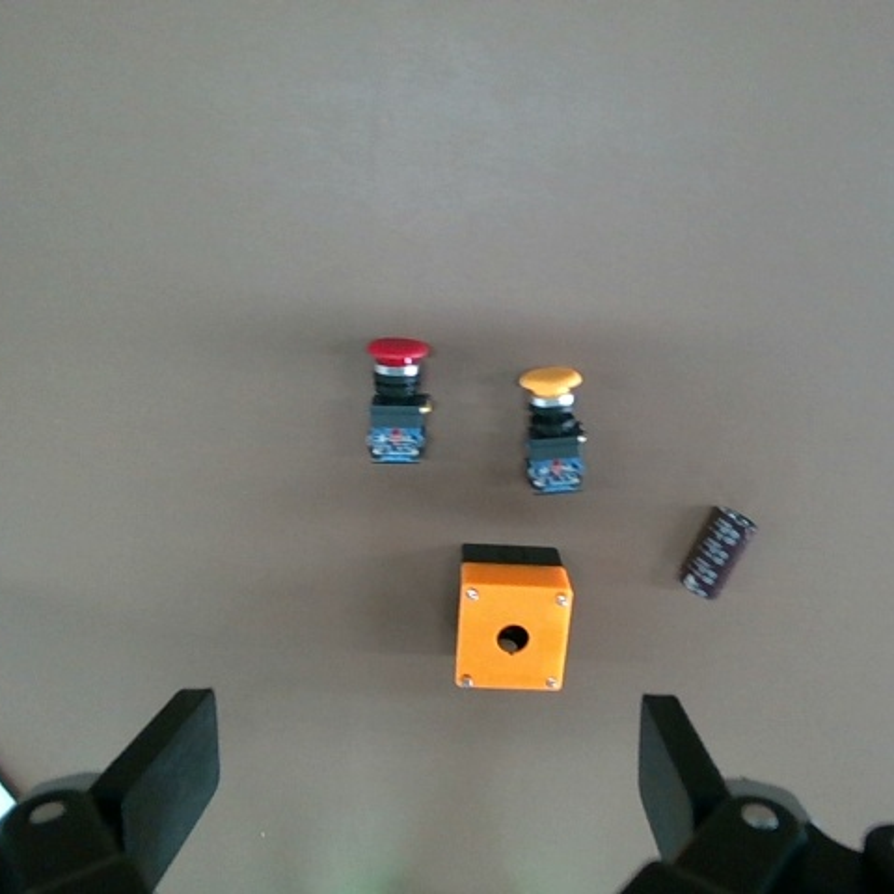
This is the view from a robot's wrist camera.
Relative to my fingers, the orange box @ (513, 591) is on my right.
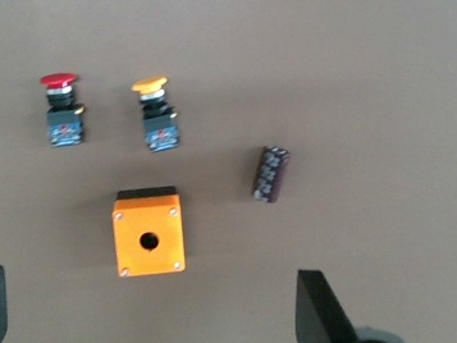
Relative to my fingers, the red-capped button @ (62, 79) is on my left.
